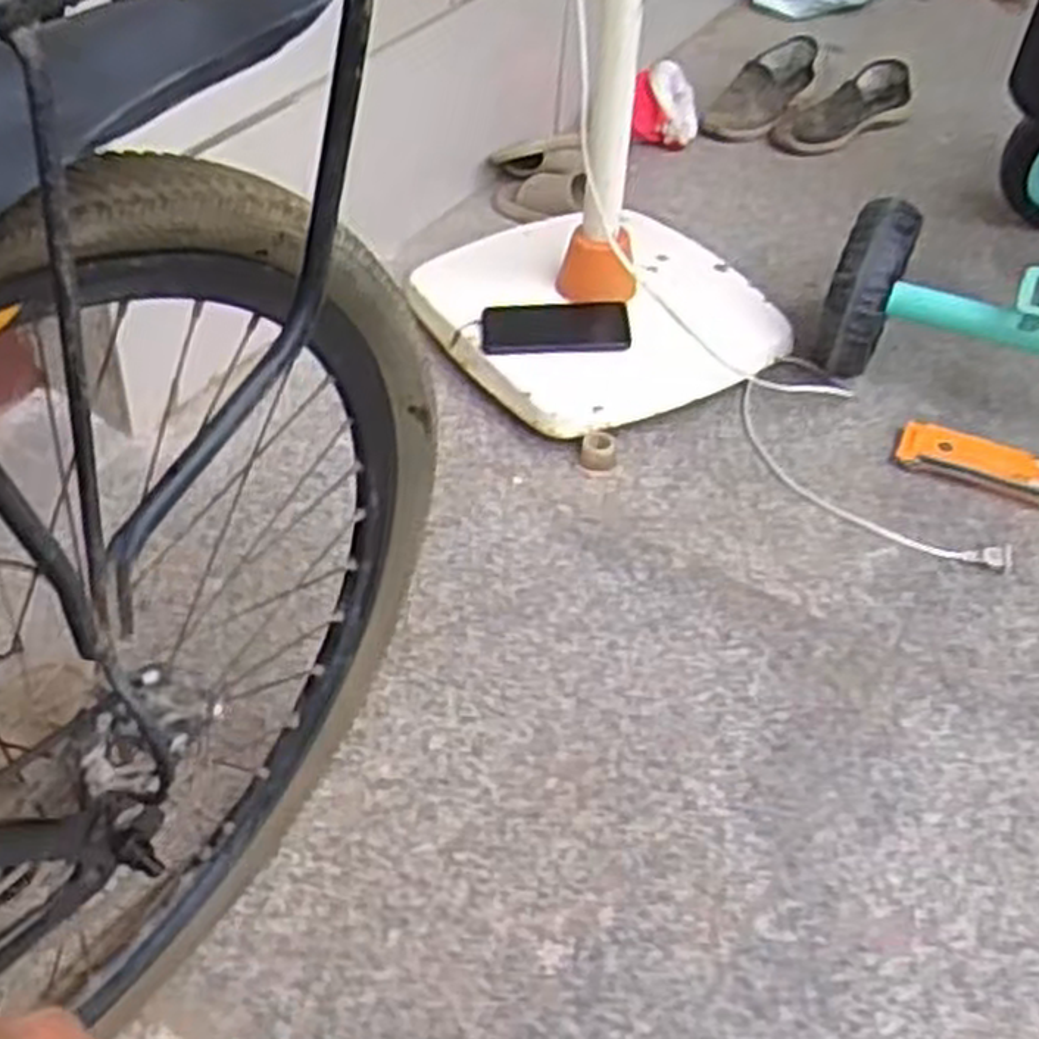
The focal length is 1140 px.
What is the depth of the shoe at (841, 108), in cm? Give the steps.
Edges: (776, 148), (909, 65)
Real size parallel to the image plane ≈ 23.3 cm
Size in the image = √((909 - 776)² + (148 - 65)²) = 157 px
Distance = focal length × real size / size in the image = 1140 × 23.3 / 157 = 169.2 cm
